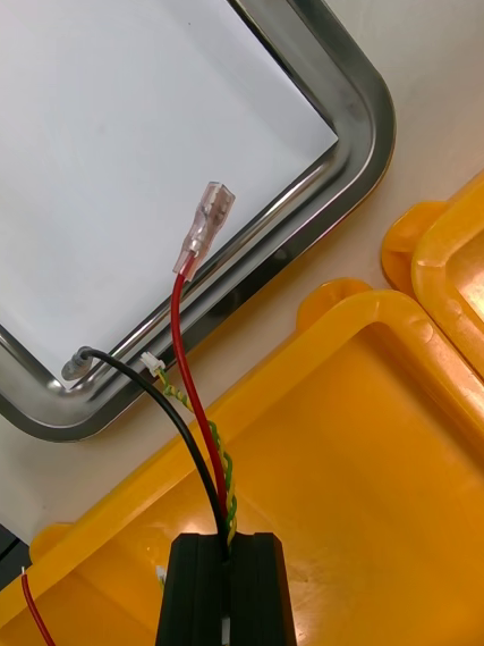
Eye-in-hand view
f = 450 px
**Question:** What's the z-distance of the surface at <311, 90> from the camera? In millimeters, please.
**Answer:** 225

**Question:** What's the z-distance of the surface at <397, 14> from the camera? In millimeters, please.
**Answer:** 224

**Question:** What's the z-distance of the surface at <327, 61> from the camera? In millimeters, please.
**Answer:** 203

